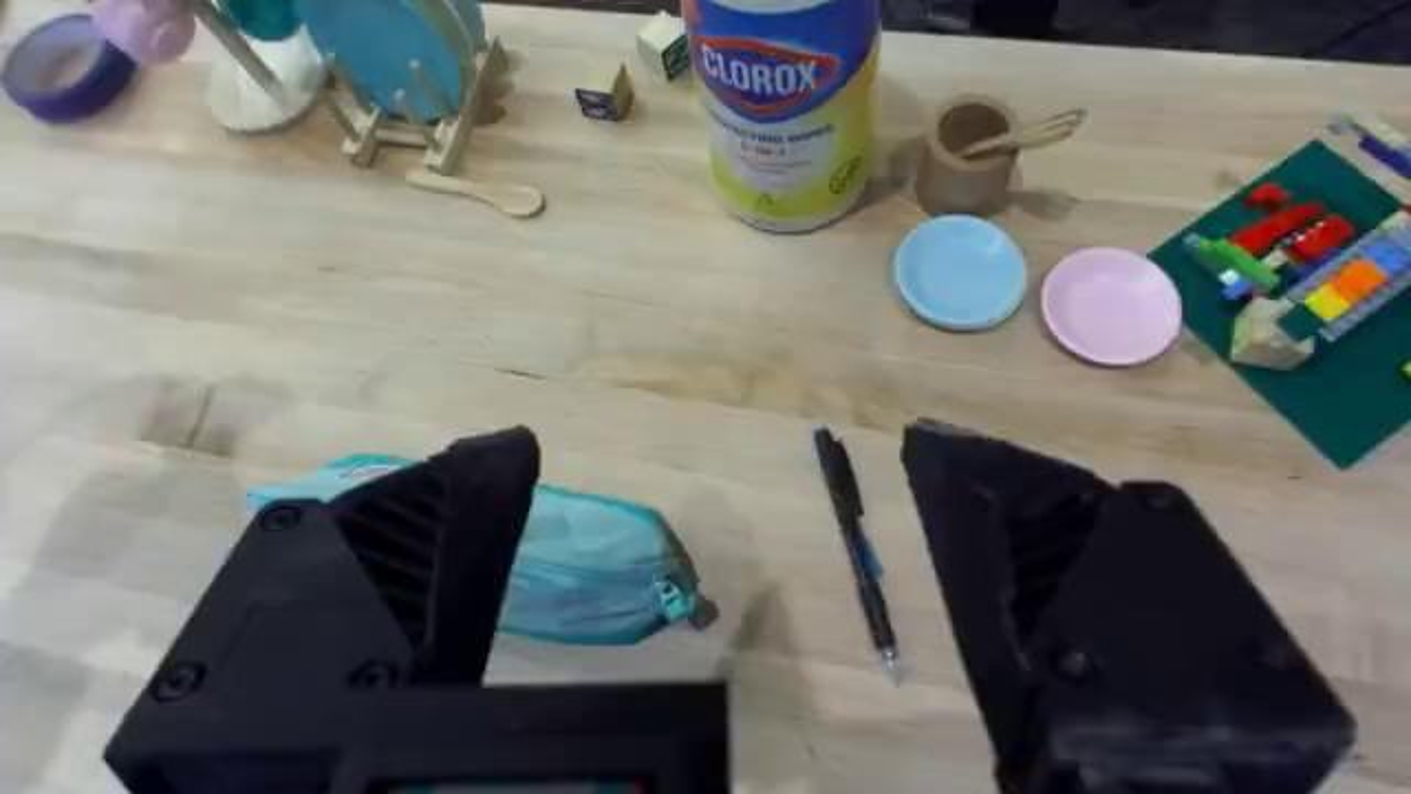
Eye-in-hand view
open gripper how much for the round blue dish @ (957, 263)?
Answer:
about 7.8cm
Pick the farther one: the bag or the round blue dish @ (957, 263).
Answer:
the round blue dish
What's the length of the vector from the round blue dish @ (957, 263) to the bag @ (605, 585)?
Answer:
about 29.2cm
